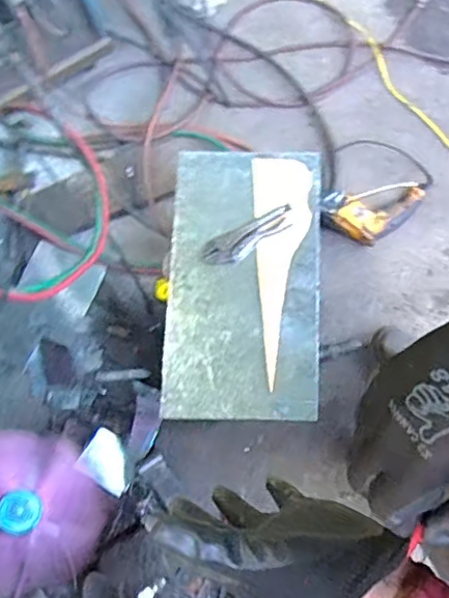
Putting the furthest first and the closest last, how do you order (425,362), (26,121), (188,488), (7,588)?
(26,121) → (188,488) → (7,588) → (425,362)

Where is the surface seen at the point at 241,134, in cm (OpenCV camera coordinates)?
(4.7, -44.6, 161.3)

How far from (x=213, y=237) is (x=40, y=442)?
55.2 cm

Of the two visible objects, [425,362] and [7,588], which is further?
[7,588]

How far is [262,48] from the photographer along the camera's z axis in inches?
66.15

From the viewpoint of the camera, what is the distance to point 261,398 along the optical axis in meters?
1.154

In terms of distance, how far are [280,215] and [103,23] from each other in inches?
33.64

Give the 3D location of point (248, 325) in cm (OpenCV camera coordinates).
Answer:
(5.0, 5.5, 120.4)

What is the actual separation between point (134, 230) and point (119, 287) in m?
0.151

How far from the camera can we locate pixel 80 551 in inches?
49.62

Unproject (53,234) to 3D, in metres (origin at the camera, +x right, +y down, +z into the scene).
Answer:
(-0.420, -0.159, 1.515)

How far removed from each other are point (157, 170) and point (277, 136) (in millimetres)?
334

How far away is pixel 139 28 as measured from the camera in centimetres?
168.7

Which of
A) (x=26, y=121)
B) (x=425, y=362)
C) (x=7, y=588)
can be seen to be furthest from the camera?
(x=26, y=121)

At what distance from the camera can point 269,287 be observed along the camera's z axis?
121.4cm

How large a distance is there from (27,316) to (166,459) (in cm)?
48.3

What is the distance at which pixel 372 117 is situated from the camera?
1.581 m

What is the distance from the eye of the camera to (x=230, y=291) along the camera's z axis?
123.1cm

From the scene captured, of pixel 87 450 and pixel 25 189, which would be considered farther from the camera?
pixel 25 189

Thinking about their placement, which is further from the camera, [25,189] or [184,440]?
[25,189]

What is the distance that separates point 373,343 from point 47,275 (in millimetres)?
869

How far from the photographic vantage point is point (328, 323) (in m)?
1.420

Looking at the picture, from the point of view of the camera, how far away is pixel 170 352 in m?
1.218
